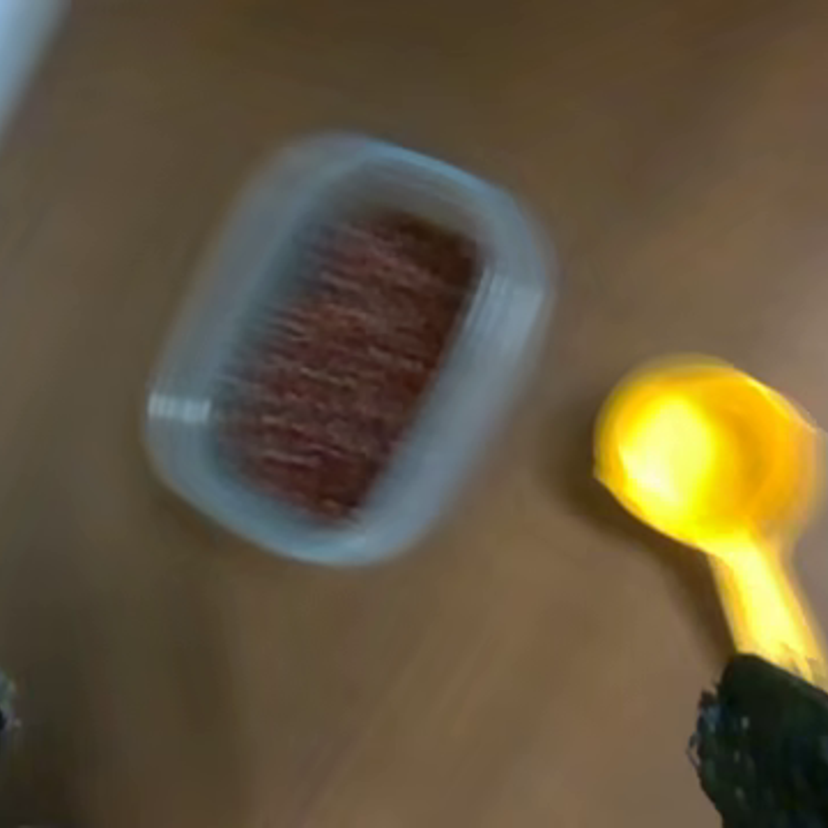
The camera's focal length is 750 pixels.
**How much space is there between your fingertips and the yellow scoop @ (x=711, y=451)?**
~0.249 meters

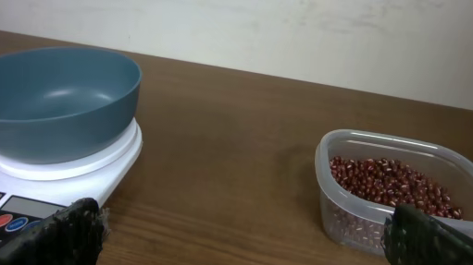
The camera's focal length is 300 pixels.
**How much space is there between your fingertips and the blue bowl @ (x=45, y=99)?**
~0.370 meters

